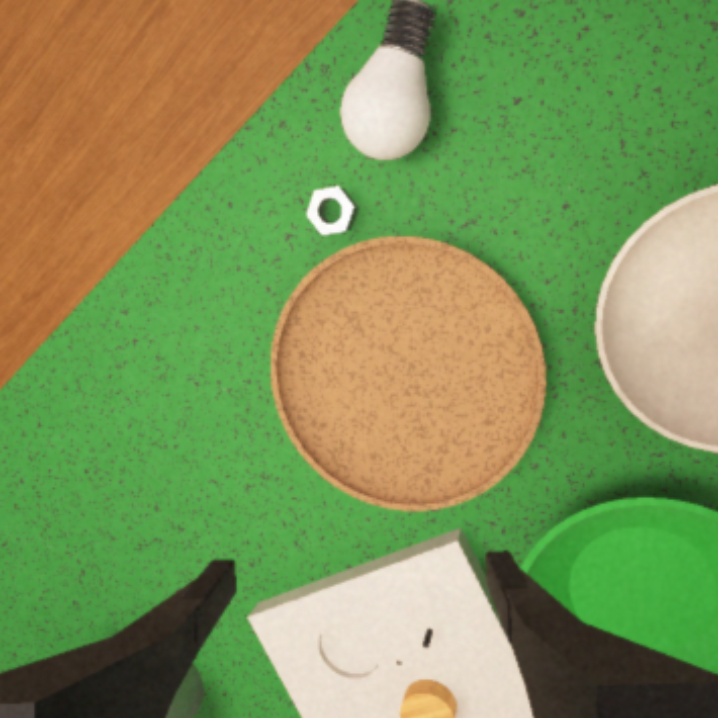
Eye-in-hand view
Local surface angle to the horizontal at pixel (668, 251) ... 35°
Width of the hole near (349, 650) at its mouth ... 1.8 in
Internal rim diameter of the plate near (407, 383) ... 6.5 in
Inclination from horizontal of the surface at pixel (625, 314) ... 41°
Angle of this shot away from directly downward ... 20°
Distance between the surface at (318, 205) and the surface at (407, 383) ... 4.9 in
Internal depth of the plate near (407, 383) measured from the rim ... 0.5 in
